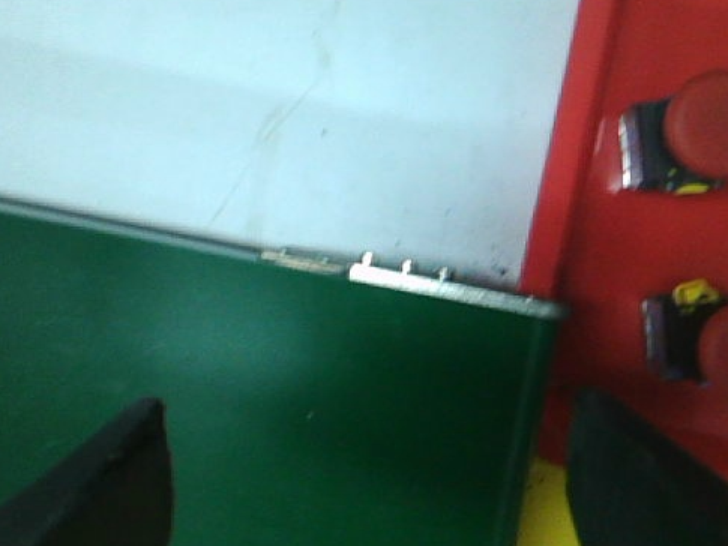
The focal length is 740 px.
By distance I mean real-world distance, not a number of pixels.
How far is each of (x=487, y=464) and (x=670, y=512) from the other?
186 mm

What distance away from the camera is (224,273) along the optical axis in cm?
26.4

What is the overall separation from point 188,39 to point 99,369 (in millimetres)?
154

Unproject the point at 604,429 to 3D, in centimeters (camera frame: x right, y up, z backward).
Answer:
(3.2, -2.1, -9.9)

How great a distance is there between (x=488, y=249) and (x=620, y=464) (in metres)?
0.236

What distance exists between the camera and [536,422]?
0.872 feet

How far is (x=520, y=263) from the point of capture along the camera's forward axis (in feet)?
1.071

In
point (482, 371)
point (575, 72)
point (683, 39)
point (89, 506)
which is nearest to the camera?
point (89, 506)

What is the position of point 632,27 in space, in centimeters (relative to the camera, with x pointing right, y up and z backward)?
(11.7, 10.7, -32.1)

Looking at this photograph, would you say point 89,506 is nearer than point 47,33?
Yes

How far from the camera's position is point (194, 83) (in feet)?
1.085

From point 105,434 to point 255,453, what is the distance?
0.173 metres

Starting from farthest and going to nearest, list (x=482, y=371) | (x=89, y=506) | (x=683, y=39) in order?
(x=683, y=39) > (x=482, y=371) > (x=89, y=506)

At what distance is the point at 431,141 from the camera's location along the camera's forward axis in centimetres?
32.7

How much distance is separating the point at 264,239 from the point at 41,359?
106 mm

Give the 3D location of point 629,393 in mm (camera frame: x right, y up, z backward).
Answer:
(115, -52, -324)

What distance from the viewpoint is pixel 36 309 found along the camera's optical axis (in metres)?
0.267

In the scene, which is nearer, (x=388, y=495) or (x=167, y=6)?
(x=388, y=495)

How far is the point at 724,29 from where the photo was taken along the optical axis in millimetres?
319

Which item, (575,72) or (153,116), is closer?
(575,72)

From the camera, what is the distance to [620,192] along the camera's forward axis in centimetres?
32.1

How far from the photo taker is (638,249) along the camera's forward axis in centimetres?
32.2

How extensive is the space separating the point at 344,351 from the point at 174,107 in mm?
146
